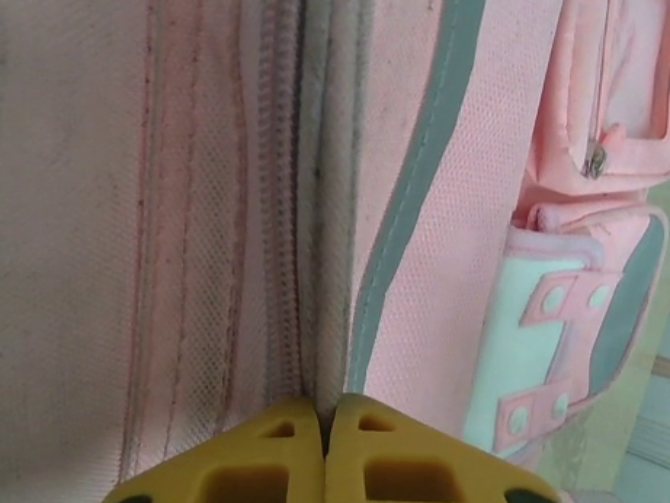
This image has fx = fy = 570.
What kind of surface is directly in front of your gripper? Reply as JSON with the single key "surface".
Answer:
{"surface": "woven fabric"}
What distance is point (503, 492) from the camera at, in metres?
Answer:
Roughly 0.065 meters
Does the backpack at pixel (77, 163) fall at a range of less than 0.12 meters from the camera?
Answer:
Yes
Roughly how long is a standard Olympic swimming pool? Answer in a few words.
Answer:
50 metres
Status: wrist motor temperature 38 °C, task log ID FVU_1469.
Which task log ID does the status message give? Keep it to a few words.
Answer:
FVU_1469
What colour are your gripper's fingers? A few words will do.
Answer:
Mustard yellow
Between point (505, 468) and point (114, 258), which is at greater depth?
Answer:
Point (114, 258)
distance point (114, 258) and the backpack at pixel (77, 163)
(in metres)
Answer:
Roughly 0.016 meters
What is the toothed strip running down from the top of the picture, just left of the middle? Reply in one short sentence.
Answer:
It is a zip sewn into the fabric.
